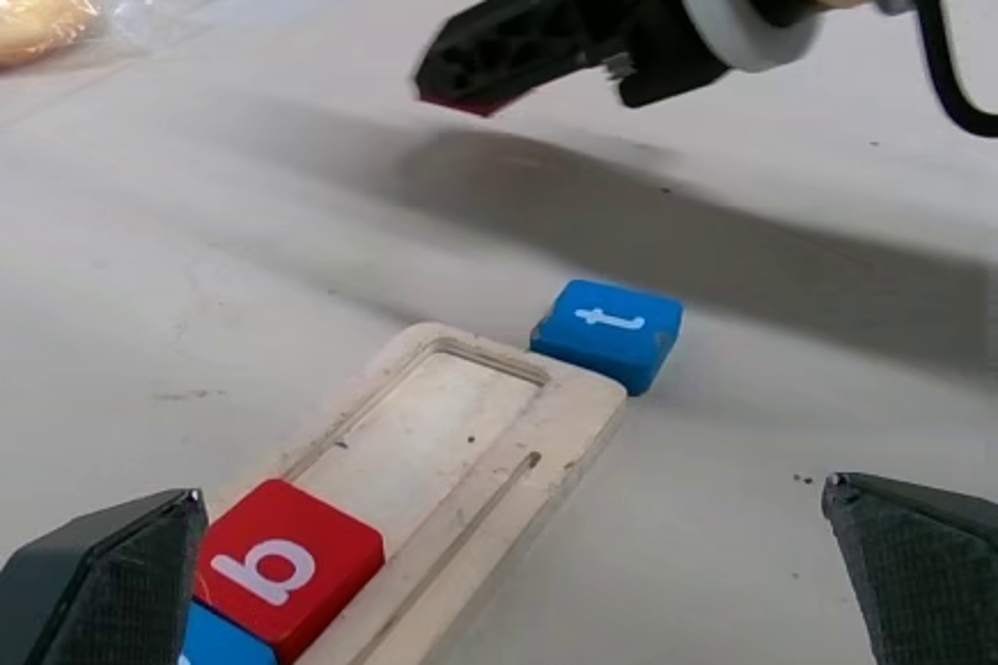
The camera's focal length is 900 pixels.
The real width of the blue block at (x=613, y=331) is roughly 3.2 centimeters.
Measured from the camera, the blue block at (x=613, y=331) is 22.2 centimeters away.
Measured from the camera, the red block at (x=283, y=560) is 16.8 centimeters away.
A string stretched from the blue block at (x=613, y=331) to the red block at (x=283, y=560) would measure 10.4 centimeters.
